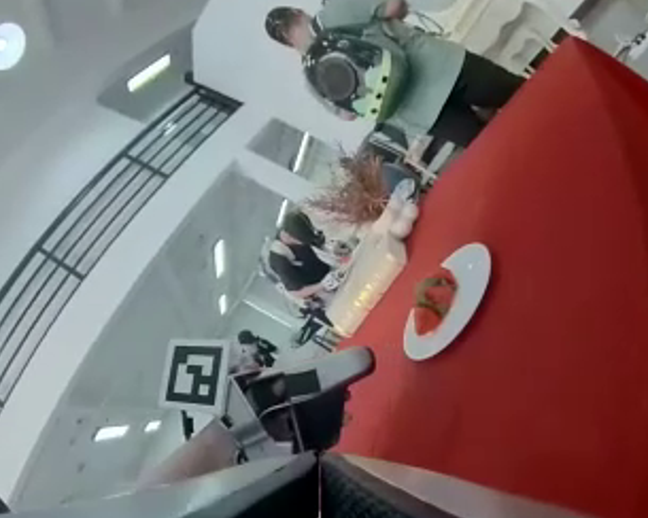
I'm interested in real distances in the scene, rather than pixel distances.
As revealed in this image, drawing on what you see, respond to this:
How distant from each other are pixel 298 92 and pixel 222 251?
2.528 metres

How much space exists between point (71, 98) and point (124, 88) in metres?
0.757

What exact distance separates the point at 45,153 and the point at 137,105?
4.606 ft

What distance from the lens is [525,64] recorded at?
214.3cm

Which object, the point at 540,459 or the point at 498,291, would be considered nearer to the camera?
the point at 540,459

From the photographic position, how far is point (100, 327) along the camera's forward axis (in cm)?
256.1

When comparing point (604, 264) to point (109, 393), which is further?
point (109, 393)

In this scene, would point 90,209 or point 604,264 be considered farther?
point 90,209

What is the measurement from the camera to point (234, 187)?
4277 mm

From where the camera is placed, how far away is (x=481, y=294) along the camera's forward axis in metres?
0.285

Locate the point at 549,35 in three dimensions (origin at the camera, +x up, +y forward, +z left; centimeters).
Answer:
(172.4, 189.5, -165.3)

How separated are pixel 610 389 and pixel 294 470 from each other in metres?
0.159

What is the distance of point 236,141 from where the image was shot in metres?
3.840

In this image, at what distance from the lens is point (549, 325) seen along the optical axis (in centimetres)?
19.1

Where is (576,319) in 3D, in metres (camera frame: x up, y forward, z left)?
(-0.034, 0.169, -0.160)

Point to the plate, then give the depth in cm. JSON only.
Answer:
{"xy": [468, 289], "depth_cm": 31.6}

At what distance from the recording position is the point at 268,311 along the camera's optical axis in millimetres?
5563

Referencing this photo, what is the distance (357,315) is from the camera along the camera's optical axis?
67.5cm
